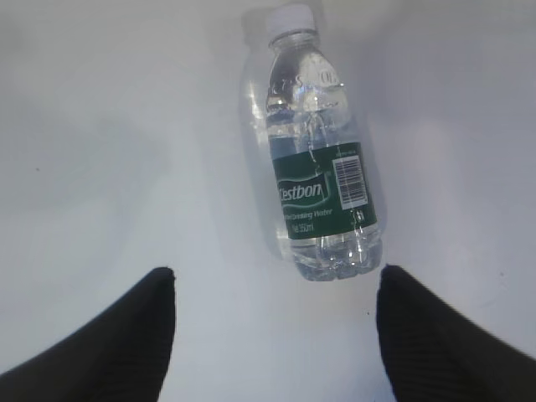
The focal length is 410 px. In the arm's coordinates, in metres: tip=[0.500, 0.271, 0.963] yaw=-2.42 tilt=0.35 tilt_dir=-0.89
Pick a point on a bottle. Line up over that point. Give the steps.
Bottle: pixel (311, 127)
Where the gripper would land: (268, 224)
Offset right in the picture ~ 0.028 m
Offset up in the picture ~ 0.068 m
Picture right, in the arm's axes = (cos(yaw), sin(yaw)) = (cos(-2.42), sin(-2.42)) = (-0.751, -0.661)
Picture up, in the arm's axes = (-sin(yaw), cos(yaw)) = (0.661, -0.751)
Move = offset right * picture right + offset up * picture up = 0.028 * (-0.751, -0.661) + 0.068 * (0.661, -0.751) = (0.024, -0.070) m
Target = tip + move = (0.500, 0.271) + (0.024, -0.070) = (0.524, 0.201) m
Length of the move = sqrt(0.024**2 + (-0.070)**2) = 0.074 m
Already lined up (within 0.02 m)? 0.074 >= 0.02, so no
